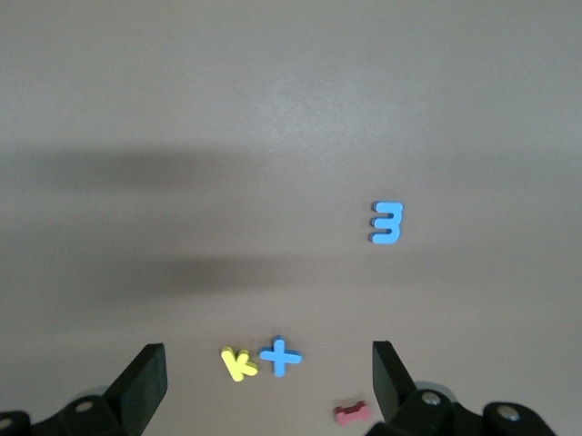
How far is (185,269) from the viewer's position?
29.2 cm

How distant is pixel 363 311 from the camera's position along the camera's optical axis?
323 millimetres

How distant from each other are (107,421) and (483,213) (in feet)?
1.057

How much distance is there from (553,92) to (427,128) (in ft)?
0.387

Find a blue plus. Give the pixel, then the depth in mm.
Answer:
(280, 357), 314 mm

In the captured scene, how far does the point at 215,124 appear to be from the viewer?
0.889ft

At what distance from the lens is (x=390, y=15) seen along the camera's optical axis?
0.271 m

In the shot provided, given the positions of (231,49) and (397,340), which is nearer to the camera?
(231,49)

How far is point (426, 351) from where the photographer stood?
1.123 ft

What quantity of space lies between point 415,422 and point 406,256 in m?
0.236

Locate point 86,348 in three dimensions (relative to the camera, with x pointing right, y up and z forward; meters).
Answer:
(-0.174, -0.109, 0.295)

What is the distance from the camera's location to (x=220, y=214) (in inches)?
11.28

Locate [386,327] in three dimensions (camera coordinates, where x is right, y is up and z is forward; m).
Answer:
(0.088, -0.102, 0.330)

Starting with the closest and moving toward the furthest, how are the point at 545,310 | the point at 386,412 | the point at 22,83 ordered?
the point at 386,412 < the point at 22,83 < the point at 545,310

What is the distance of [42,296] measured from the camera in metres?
0.280

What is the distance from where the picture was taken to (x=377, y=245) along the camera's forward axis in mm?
311

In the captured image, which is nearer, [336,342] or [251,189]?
[251,189]

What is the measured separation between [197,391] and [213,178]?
0.636 ft
